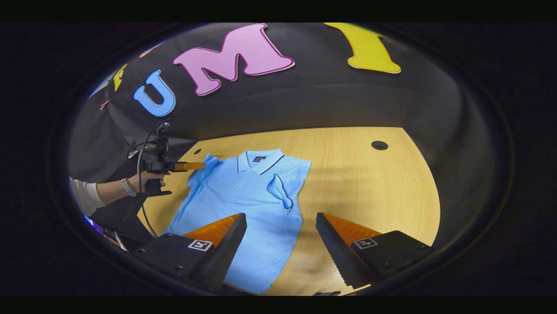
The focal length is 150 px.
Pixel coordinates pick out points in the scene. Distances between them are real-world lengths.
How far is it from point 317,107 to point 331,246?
51.1 cm

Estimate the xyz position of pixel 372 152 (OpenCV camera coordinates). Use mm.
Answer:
(310, -20, 395)

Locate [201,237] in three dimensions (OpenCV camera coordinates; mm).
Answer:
(-60, 71, 83)

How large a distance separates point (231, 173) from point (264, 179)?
0.140 metres

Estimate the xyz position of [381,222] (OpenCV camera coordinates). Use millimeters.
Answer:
(234, 165, 226)

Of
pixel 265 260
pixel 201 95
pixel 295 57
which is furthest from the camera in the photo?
pixel 201 95

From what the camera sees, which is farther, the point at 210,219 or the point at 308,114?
the point at 308,114

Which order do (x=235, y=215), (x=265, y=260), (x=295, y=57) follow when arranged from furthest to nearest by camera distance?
(x=295, y=57) → (x=265, y=260) → (x=235, y=215)

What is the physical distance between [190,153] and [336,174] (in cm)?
81.7

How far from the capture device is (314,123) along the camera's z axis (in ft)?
1.880

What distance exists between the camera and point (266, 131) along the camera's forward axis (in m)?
0.675

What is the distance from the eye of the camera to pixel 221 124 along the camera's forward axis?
2.083ft

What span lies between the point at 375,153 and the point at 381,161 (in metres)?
0.041

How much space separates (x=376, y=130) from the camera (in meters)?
0.479

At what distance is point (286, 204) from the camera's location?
33.2 cm

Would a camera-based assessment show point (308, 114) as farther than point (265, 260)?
Yes

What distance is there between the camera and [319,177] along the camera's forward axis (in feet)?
1.259

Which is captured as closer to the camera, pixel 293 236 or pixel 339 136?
pixel 293 236

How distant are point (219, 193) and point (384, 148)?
22.96 inches

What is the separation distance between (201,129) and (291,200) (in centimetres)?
63.5

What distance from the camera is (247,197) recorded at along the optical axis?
390 millimetres

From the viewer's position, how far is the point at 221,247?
0.074m

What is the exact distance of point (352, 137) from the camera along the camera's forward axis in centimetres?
48.2
